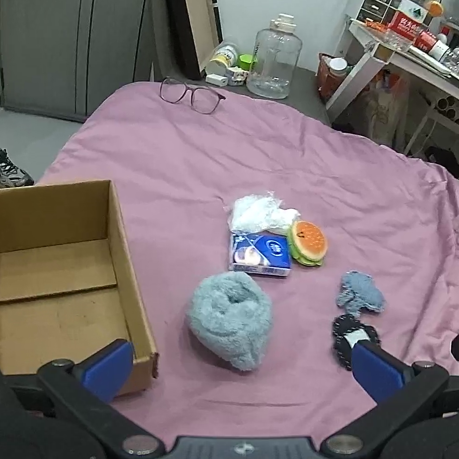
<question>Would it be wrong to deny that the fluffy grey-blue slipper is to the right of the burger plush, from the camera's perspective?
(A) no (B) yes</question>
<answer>(A) no</answer>
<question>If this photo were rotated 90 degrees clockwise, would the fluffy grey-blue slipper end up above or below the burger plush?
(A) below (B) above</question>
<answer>(B) above</answer>
